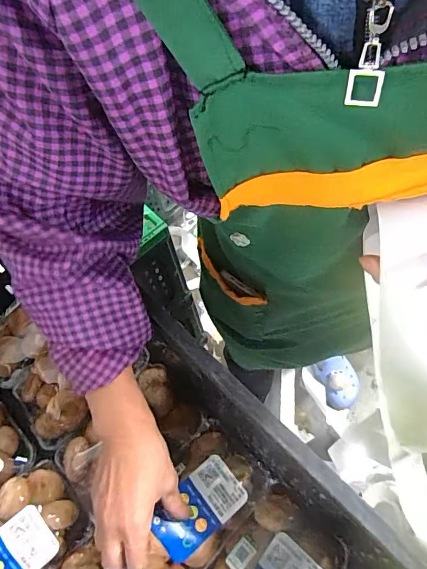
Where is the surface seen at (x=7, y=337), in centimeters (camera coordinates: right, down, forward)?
(-29.7, 7.5, 60.2)

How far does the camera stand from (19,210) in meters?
0.331

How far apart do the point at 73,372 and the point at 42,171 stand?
0.180m

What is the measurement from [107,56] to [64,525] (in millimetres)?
495

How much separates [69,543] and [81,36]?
1.711 ft

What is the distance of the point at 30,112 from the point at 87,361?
0.209 m

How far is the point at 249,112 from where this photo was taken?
0.201m

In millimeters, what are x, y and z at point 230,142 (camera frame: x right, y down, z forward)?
(9, -77, 217)

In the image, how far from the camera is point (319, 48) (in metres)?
0.168

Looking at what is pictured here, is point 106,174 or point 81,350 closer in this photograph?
point 106,174

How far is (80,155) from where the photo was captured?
27.7 centimetres

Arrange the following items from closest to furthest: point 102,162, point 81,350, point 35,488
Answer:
point 102,162 → point 81,350 → point 35,488

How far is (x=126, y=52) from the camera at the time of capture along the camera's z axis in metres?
0.186

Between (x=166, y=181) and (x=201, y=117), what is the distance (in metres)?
0.059

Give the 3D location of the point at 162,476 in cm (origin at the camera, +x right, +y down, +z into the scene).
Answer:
(-4.8, 18.1, 39.5)

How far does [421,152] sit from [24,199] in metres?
0.277

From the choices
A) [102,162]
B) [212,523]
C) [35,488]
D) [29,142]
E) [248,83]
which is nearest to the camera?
[248,83]

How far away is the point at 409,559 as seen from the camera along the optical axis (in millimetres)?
283

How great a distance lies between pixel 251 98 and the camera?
0.638 ft

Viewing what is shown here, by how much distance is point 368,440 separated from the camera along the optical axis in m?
0.917

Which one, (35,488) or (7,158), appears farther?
(35,488)

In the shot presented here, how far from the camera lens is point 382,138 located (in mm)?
203
